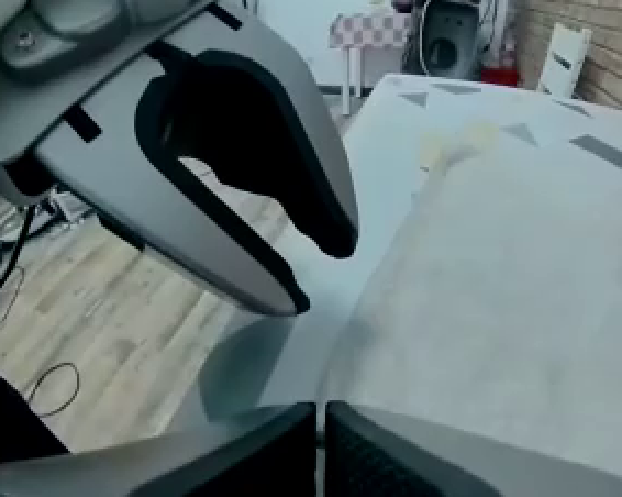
Which one's further back, the point at (x=609, y=130) or the point at (x=324, y=82)? Tell me briefly.
That's the point at (x=324, y=82).
What's the distance between the point at (x=550, y=51) and the point at (x=324, y=82)? Tell me briefly.
About 204.0 cm apart.
Which is further into the scene, the point at (x=139, y=130) or the point at (x=590, y=350)? Tell me briefly.
The farther one is the point at (x=590, y=350).
Where along the depth axis is the point at (x=278, y=324), counting from the camera? Tell me briefly.
The camera is 15.8 cm from the point at (x=278, y=324).
What's the z-distance of the point at (x=550, y=51) from the camera? Tell me briefly.
Maybe 97.2 cm.
Quick one: depth of the point at (x=62, y=225)? Tell me briefly.
I'd say 156.9 cm.
